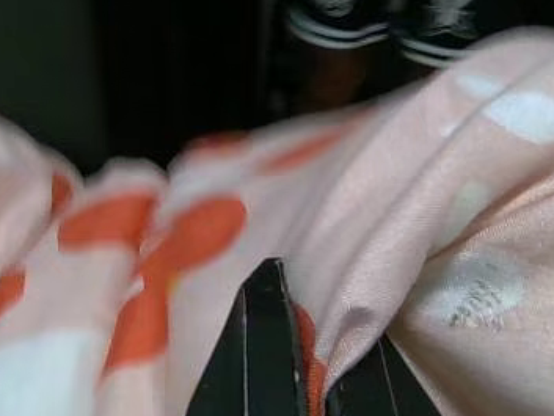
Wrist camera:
The estimated depth of the point at [537, 112] from the camera is 10.4cm.
Along the camera's viewing axis, the point at [297, 63] is 88.2cm out.
From the lens, the point at [270, 383] is about 7.6cm away.
From the lens, the point at [529, 267] is about 9.9cm away.
